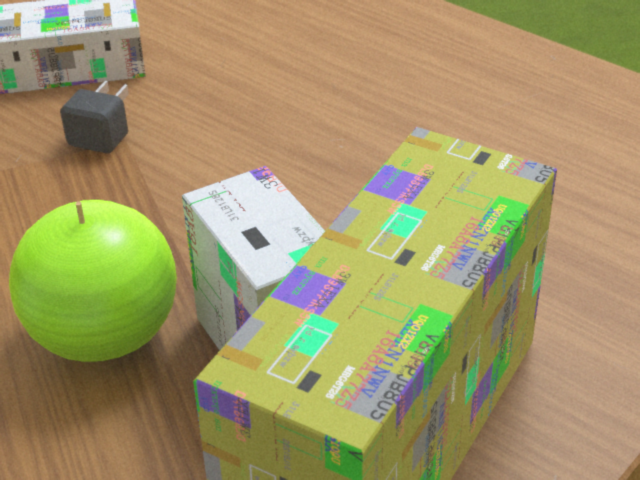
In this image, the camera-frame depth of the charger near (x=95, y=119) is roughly 61 centimetres.
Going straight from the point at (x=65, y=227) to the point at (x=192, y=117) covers 20 centimetres.
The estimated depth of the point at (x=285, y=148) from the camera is 63 centimetres.
